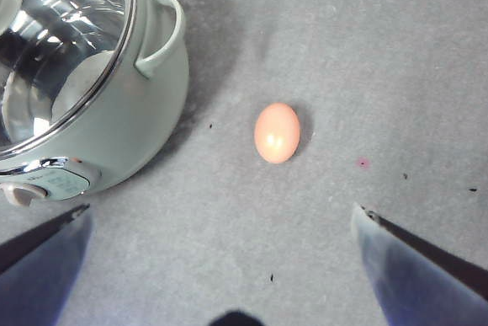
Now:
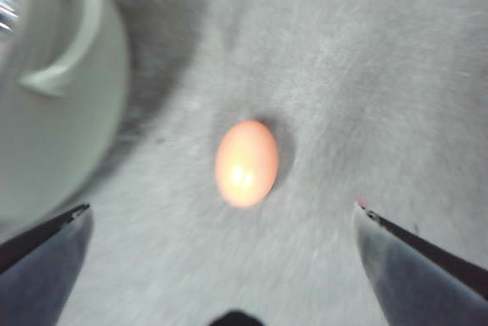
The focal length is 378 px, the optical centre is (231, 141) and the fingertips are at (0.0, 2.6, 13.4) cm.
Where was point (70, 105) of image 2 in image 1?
[157, 90]
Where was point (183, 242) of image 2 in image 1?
[230, 196]
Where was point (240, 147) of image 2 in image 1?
[272, 120]
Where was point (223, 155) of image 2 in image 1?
[259, 127]
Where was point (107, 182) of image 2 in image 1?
[170, 157]
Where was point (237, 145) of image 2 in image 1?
[270, 119]
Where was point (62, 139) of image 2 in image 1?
[150, 112]
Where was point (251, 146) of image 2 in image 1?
[280, 118]
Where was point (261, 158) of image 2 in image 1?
[288, 127]
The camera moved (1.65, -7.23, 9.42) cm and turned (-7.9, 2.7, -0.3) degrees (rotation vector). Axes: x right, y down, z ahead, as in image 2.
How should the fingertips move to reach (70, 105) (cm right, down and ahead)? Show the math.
Same point in image 1: (157, 90)
Lens distortion: small
Corrected for the turn = (157, 90) rotated by (7.9, -2.7, 0.3) degrees = (136, 34)
Parallax in y = 34 - 105 = -71 px
Pixels from centre = 34 - 141 = -107 px
Depth = (focal length * move down - pixels from centre * move ahead) / parallax = (378 * (-7.23) - (-107) * 9.42) / (-71) = (-2732.94 - (-1007.94)) / (-71) = -1725 / (-71) = 24.3 cm
Right of the camera = (x - centre x) * depth / focal length = (70 - 231) * 24.3 / 378 = -10.3 cm
Down from the camera = (y - centre y) * depth / focal length = (105 - 141) * 24.3 / 378 = -2.3 cm
From the fingertips = (right, down, depth) - fingertips = (-10.3, -2.3, 24.3) - (0.0, 2.6, 13.4) = (-10.3, -4.9, 10.9) cm
Is that point where the fingertips would close? no
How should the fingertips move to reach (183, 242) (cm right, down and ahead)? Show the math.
Same point in image 1: (230, 196)
Lens distortion: small
Corrected for the turn = (230, 196) rotated by (7.9, -2.7, 0.3) degrees = (212, 143)
Parallax in y = 143 - 242 = -99 px
Pixels from centre = 143 - 141 = 2 px
Depth = (focal length * move down - pixels from centre * move ahead) / parallax = (378 * (-7.23) - 2 * 9.42) / (-99) = (-2732.94 - 18.84) / (-99) = -2751.78 / (-99) = 27.8 cm
Right of the camera = (x - centre x) * depth / focal length = (183 - 231) * 27.8 / 378 = -3.5 cm
Down from the camera = (y - centre y) * depth / focal length = (242 - 141) * 27.8 / 378 = 7.4 cm
From the fingertips = (right, down, depth) - fingertips = (-3.5, 7.4, 27.8) - (0.0, 2.6, 13.4) = (-3.5, 4.8, 14.4) cm
Is that point where the fingertips would close? no
